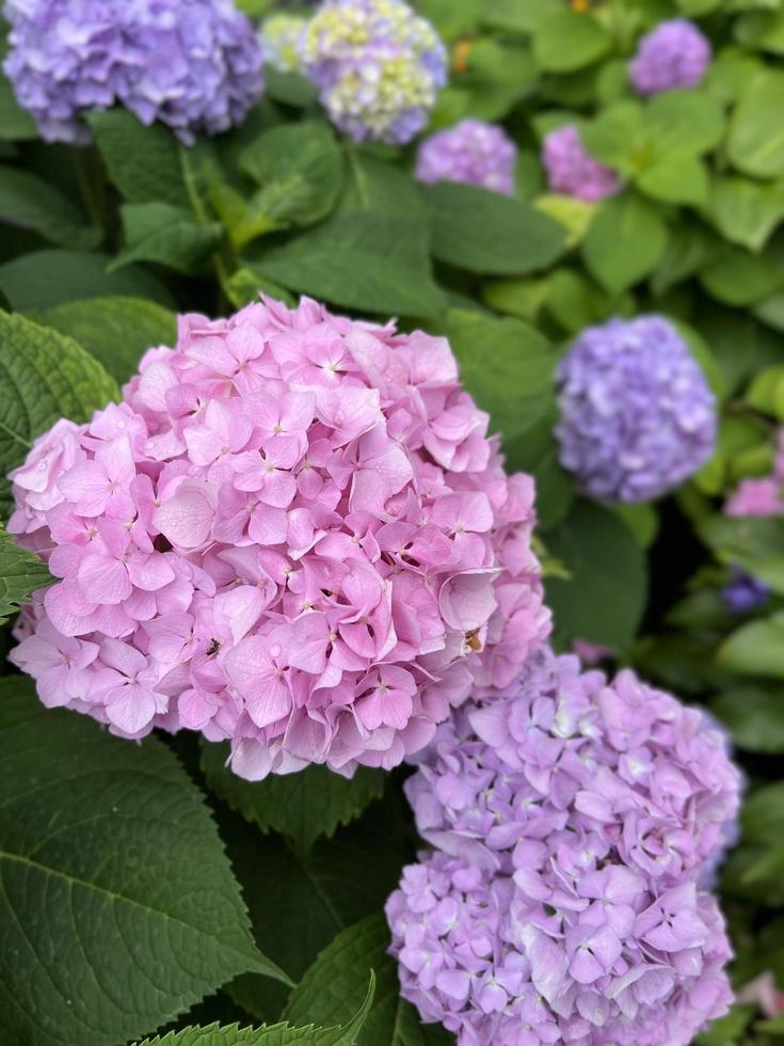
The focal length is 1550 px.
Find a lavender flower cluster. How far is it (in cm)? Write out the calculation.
Location: (633, 410)
Edges: (628, 320), (637, 500)
Apparent size = √((637 - 628)² + (500 - 320)²) = 180 px
Real size ≈ 13.5 cm
Distance = focal length · real size / apparent size = 1550 · 13.5 / 180 = 116.2 cm
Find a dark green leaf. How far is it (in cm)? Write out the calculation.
Location: (358, 265)
Edges: (254, 254), (429, 271)
Apparent size = √((429 - 254)² + (271 - 254)²) = 176 px
Real size ≈ 10.0 cm
Distance = focal length · real size / apparent size = 1550 · 10.0 / 176 = 88.1 cm
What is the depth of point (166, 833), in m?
0.711
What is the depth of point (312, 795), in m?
0.741
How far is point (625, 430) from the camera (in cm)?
115.6
